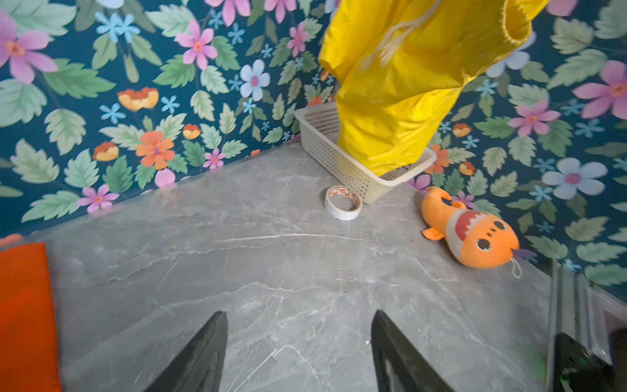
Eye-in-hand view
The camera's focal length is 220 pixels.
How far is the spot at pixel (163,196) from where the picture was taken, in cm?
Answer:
47.4 centimeters.
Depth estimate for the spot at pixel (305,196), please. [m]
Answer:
0.552 meters.
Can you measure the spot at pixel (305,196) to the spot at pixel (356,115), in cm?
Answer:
21.1 centimeters.
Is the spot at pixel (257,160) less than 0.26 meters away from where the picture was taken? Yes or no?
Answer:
No.
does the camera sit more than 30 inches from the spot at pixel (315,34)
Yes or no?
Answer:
No.
